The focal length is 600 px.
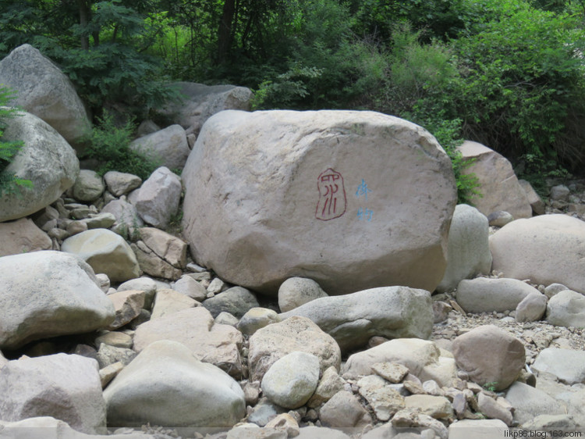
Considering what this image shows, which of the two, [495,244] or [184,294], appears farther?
[495,244]

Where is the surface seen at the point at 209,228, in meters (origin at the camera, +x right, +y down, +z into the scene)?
(-0.83, 0.09, 6.03)

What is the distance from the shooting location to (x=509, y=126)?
29.5 ft

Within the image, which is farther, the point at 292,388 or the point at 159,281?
the point at 159,281

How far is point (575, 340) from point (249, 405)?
305cm

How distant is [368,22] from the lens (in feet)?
33.0

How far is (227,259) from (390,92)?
404 centimetres

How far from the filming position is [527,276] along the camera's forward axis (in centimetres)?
632

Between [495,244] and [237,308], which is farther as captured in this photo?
[495,244]

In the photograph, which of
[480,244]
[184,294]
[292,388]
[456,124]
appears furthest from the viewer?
[456,124]

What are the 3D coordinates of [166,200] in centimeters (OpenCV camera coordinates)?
(-136, -21, 651)

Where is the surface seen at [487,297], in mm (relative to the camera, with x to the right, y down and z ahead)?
(1884, 751, 5844)

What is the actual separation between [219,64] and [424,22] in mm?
3628

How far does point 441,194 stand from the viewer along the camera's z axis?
555 centimetres

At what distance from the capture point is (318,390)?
11.5 ft

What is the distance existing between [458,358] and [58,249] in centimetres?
379

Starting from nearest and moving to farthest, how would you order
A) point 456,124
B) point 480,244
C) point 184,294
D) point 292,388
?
point 292,388 < point 184,294 < point 480,244 < point 456,124

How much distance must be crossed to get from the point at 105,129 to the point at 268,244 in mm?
2826

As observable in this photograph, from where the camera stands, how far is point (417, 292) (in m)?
4.84

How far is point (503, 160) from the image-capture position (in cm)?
819

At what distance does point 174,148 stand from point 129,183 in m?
0.90

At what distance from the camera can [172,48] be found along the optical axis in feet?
32.2

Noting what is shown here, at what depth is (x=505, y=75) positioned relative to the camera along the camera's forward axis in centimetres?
899
